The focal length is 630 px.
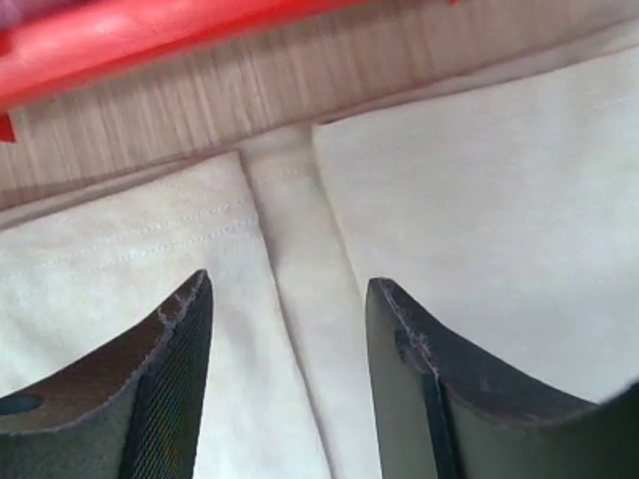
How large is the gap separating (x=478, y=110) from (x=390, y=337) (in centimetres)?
10.8

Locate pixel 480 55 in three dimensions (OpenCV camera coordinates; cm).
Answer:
(5.3, -6.1, 20.4)

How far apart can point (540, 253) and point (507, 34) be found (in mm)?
72

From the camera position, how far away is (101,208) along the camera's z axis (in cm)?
20.2

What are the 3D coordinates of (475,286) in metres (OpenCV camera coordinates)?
(0.050, 0.015, 0.205)

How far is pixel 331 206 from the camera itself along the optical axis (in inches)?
8.07

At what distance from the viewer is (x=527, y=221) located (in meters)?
0.204

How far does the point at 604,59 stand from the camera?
0.649ft

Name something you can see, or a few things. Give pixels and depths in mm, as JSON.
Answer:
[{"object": "long tan cloth t-shirt", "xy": [529, 201], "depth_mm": 204}]

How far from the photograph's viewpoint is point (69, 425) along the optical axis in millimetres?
63

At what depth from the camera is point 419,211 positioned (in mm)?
204

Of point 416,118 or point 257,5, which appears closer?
point 257,5

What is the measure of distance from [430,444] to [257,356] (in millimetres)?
125

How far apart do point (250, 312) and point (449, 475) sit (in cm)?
13.3

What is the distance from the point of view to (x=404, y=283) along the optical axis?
205mm

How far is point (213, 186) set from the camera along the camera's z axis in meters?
0.199

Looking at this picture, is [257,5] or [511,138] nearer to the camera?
[257,5]
